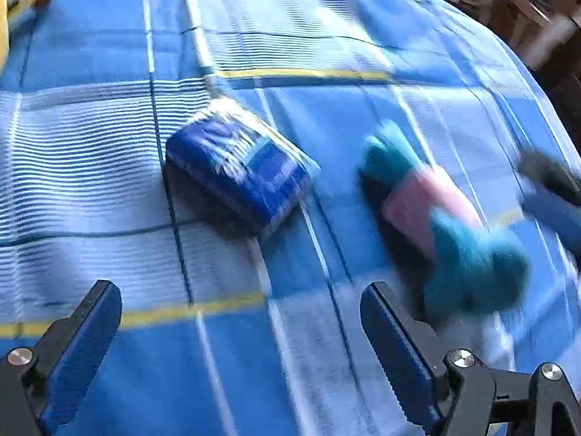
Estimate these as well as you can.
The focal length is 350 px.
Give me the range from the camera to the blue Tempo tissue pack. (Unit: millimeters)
180
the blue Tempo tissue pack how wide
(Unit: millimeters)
72
